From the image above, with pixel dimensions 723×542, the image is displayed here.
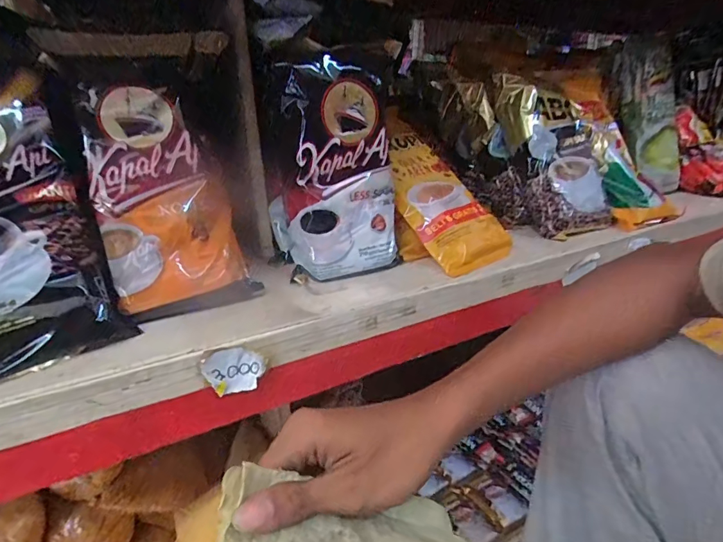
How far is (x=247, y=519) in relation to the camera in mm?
208

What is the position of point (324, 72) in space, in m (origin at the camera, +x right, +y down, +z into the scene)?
(-0.032, -0.170, 0.384)

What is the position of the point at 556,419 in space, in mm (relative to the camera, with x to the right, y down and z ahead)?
(166, 127, 381)

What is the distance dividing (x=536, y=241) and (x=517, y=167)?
0.098m

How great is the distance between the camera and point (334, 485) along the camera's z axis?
9.20 inches

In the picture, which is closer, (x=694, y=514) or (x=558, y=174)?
(x=694, y=514)

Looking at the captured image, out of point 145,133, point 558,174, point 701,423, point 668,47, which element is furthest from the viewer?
point 668,47

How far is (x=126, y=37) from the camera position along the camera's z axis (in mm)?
345

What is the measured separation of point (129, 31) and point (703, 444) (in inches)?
20.44

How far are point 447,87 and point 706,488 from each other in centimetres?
51.7

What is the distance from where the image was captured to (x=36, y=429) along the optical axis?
267mm

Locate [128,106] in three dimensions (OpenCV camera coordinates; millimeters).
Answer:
(-184, -130, 353)

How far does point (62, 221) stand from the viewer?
1.062 feet

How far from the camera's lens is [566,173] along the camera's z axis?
0.562 m

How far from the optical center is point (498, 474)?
0.719 m

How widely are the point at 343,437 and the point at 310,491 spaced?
0.032 meters

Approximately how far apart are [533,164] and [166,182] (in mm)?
425

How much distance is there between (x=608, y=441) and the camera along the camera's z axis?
13.45 inches

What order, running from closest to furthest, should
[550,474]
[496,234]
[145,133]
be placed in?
[145,133] → [550,474] → [496,234]

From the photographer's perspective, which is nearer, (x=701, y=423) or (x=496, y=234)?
(x=701, y=423)

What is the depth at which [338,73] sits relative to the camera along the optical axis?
0.385 meters

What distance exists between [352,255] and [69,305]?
0.755ft
